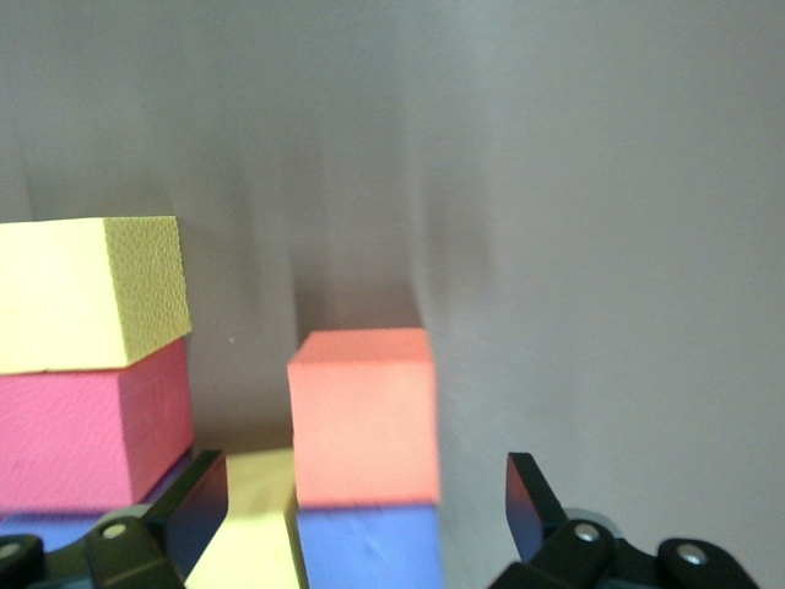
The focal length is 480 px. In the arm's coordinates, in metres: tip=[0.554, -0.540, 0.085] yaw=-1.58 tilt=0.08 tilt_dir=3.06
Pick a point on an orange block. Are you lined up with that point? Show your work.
Orange block: pixel (361, 383)
Spot straight below the gripper: (370, 448)
Error right in the image ≈ -0.003 m
Error up in the image ≈ 0.026 m
Image right, in the arm's axes = (cos(yaw), sin(yaw)) = (cos(-1.58), sin(-1.58)) = (-0.009, -1.000)
Image up, in the arm's axes = (-sin(yaw), cos(yaw)) = (1.000, -0.009)
Move = error right · image right + error up · image up = -0.003 · (-0.009, -1.000) + 0.026 · (1.000, -0.009) = (0.026, 0.003) m
New position = tip + move = (0.554, -0.540) + (0.026, 0.003) = (0.580, -0.537) m
Length of the move = √(0.026² + 0.003²) = 0.026 m
Lined up (within 0.02 m)? 0.026 ≥ 0.02, so no
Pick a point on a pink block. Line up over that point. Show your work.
Pink block: pixel (88, 438)
Spot straight below the gripper: (370, 448)
Error right in the image ≈ -0.118 m
Error up in the image ≈ 0.001 m
Image right, in the arm's axes = (cos(yaw), sin(yaw)) = (cos(-1.58), sin(-1.58)) = (-0.009, -1.000)
Image up, in the arm's axes = (-sin(yaw), cos(yaw)) = (1.000, -0.009)
Move = error right · image right + error up · image up = -0.118 · (-0.009, -1.000) + 0.001 · (1.000, -0.009) = (0.002, 0.118) m
New position = tip + move = (0.554, -0.540) + (0.002, 0.118) = (0.556, -0.422) m
Length of the move = √(0.002² + 0.118²) = 0.118 m
Already lined up (within 0.02 m)? 0.118 ≥ 0.02, so no
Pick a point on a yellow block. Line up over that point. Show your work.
Yellow block: pixel (91, 287)
Spot straight below the gripper: (370, 448)
Error right in the image ≈ -0.110 m
Error up in the image ≈ 0.064 m
Image right, in the arm's axes = (cos(yaw), sin(yaw)) = (cos(-1.58), sin(-1.58)) = (-0.009, -1.000)
Image up, in the arm's axes = (-sin(yaw), cos(yaw)) = (1.000, -0.009)
Move = error right · image right + error up · image up = -0.110 · (-0.009, -1.000) + 0.064 · (1.000, -0.009) = (0.065, 0.109) m
New position = tip + move = (0.554, -0.540) + (0.065, 0.109) = (0.619, -0.431) m
Length of the move = √(0.065² + 0.109²) = 0.127 m
Already lined up (within 0.02 m)? 0.127 ≥ 0.02, so no
